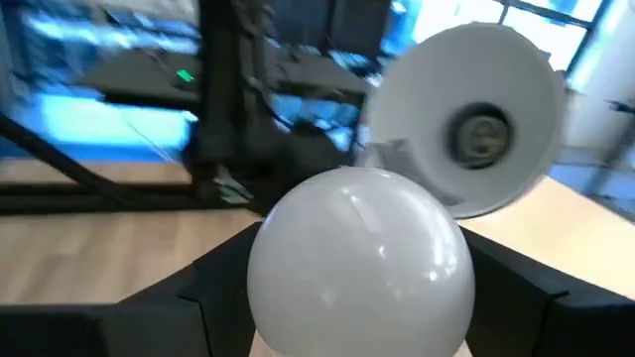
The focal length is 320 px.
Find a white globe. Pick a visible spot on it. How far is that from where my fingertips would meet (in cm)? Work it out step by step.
Where the fingertips would meet: at (354, 234), depth ≈ 10.9 cm
White globe: at (360, 276), depth ≈ 6.9 cm
Forward = object depth − fingertip depth = 6.9 − 10.9 = -4.0 cm
Right of the fingertips ≈ -0.3 cm
Down from the fingertips ≈ 0.2 cm
Straight-line distance = √(forward² + right² + down²) = √((-4.0)² + (-0.3)² + 0.2²) = 4.0 cm
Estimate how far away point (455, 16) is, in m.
3.273
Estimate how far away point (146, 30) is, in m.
2.303
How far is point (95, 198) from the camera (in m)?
0.538
